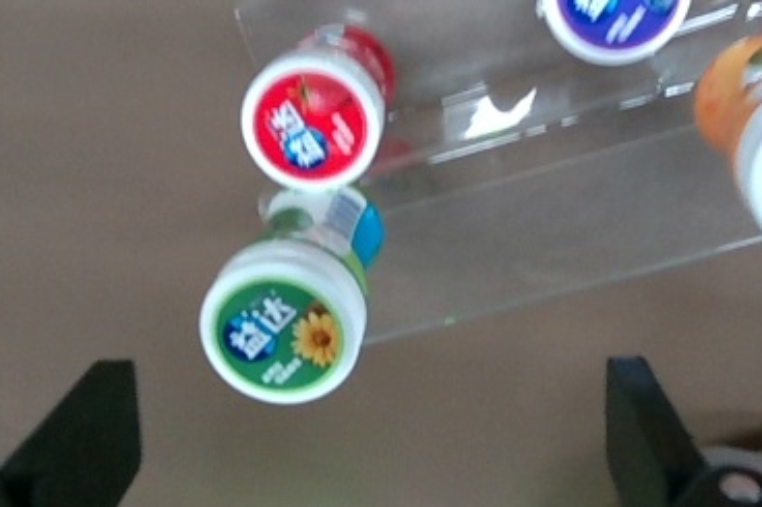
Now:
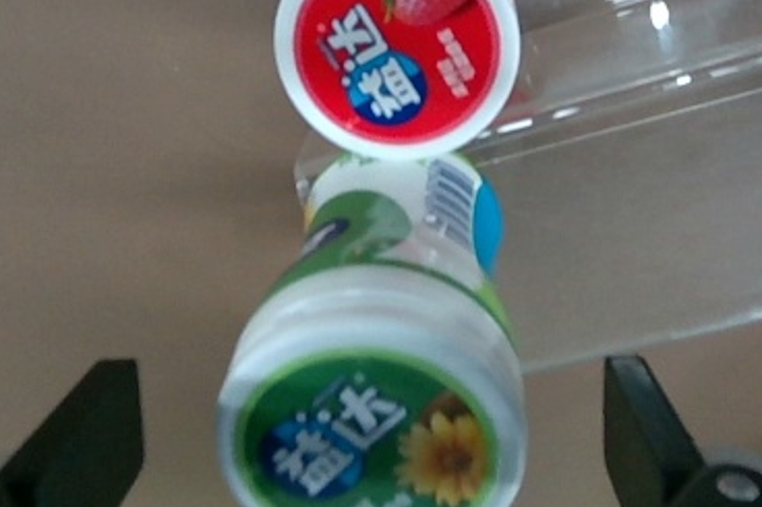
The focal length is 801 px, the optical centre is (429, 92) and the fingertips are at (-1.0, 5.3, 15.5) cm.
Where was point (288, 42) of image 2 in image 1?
[249, 123]
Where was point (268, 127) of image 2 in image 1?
[245, 173]
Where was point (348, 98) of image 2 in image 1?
[284, 155]
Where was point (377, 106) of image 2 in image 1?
[300, 159]
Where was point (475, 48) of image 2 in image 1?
[354, 125]
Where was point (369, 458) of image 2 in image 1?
[279, 337]
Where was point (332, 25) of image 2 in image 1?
[273, 113]
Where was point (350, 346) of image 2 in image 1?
[267, 276]
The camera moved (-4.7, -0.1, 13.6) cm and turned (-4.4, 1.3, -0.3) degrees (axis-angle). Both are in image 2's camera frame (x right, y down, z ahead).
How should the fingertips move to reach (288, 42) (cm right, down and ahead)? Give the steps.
Match in image 1: (249, 123)
Lens distortion: small
Corrected for the turn = (249, 123) rotated by (4.4, -1.3, 0.3) degrees = (230, 60)
Shift in x = 230 - 288 = -58 px
Pixels from centre = 230 - 429 = -199 px
Depth = (focal length * move right - pixels from centre * move ahead) / shift = (801 * (-4.7) - (-199) * 13.6) / (-58) = (-3764.7 - (-2706.4)) / (-58) = -1058.3 / (-58) = 18.2 cm
Right of the camera = (x - centre x) * depth / focal length = (288 - 429) * 18.2 / 801 = -3.2 cm
Down from the camera = (y - centre y) * depth / focal length = (42 - 92) * 18.2 / 801 = -1.1 cm
From the fingertips = (right, down, depth) - fingertips = (-3.2, -1.1, 18.2) - (-1.0, 5.3, 15.5) = (-2.2, -6.4, 2.7) cm
If I closed now, would that point be between the fingertips? no
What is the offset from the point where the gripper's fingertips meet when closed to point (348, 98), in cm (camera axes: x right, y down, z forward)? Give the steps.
Match in image 1: (284, 155)
Lens distortion: small
Corrected for the turn = (284, 155) rotated by (4.4, -1.3, 0.3) degrees = (265, 93)
Shift in x = 265 - 348 = -83 px
Pixels from centre = 265 - 429 = -164 px
Depth = (focal length * move right - pixels from centre * move ahead) / shift = (801 * (-4.7) - (-164) * 13.6) / (-83) = (-3764.7 - (-2230.4)) / (-83) = -1534.3 / (-83) = 18.5 cm
Right of the camera = (x - centre x) * depth / focal length = (348 - 429) * 18.5 / 801 = -1.9 cm
Down from the camera = (y - centre y) * depth / focal length = (98 - 92) * 18.5 / 801 = 0.1 cm
From the fingertips = (right, down, depth) - fingertips = (-1.9, 0.1, 18.5) - (-1.0, 5.3, 15.5) = (-0.9, -5.2, 3.0) cm
If I closed now, would that point be between the fingertips? no
